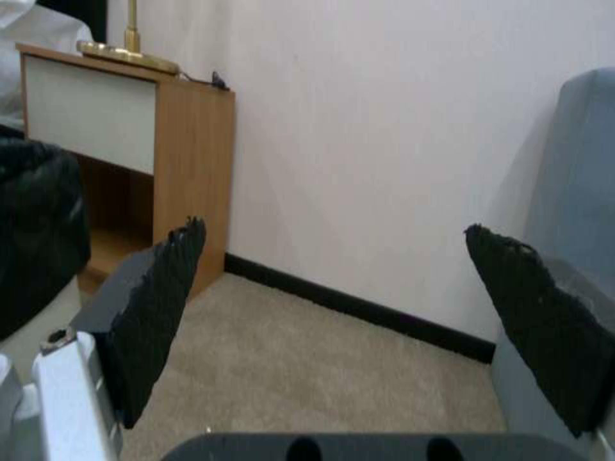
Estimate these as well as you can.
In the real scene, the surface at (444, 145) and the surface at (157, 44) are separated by 91.3 centimetres, point to point.
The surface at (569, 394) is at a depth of 7.9 centimetres.
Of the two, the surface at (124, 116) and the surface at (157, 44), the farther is the surface at (157, 44).
